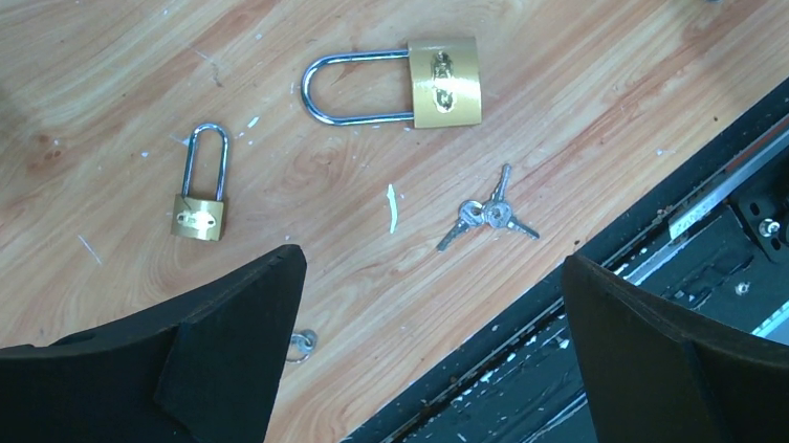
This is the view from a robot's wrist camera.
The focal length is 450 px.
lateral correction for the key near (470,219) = Right
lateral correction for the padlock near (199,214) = Left
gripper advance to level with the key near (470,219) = 11.7 centimeters
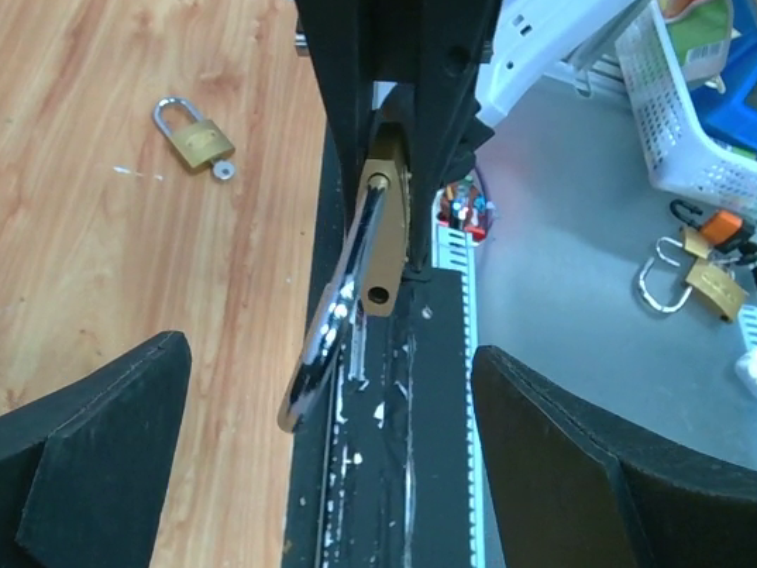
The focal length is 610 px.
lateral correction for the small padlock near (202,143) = Left
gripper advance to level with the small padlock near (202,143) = 36.4 centimeters
